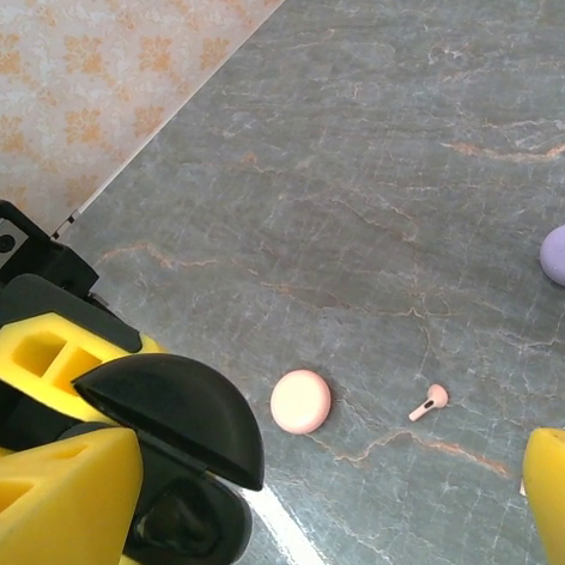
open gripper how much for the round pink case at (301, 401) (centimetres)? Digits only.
4.9
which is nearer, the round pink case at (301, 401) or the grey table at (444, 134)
round pink case
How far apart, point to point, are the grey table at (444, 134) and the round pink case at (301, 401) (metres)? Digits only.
0.277
